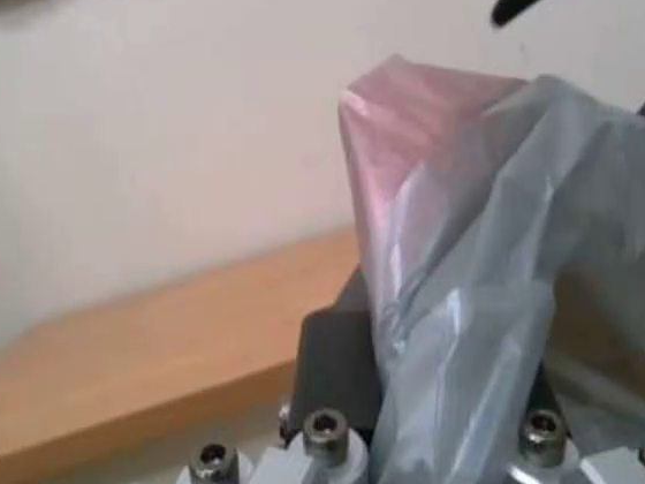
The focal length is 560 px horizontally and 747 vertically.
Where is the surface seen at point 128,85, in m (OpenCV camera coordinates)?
(-0.191, -0.115, 0.578)

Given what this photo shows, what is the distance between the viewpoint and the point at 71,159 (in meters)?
0.58

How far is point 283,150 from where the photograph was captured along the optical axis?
602mm

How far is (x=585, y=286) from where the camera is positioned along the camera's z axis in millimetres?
118

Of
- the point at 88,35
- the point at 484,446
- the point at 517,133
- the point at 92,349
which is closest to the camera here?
the point at 484,446

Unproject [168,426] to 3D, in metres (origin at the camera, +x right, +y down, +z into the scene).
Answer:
(-0.073, 0.067, 0.271)

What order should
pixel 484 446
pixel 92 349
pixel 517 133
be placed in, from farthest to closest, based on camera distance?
pixel 92 349
pixel 517 133
pixel 484 446

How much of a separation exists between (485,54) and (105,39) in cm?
39.3

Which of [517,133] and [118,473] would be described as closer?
[517,133]

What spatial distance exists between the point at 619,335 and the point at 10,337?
1.968 feet

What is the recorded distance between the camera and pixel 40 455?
26.4 cm

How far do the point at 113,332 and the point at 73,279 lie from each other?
0.558ft

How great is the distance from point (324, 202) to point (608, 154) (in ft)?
1.65

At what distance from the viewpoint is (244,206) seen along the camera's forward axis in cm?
60.2

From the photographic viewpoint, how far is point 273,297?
0.40m

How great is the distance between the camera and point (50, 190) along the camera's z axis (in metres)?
0.58

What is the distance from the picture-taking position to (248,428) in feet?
0.92

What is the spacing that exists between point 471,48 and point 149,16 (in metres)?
0.34

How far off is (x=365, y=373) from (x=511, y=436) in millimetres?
30

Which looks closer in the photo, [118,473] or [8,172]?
[118,473]

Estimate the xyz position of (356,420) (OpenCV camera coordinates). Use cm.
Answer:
(0.6, 2.4, 10.1)

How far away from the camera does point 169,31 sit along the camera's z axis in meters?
0.58
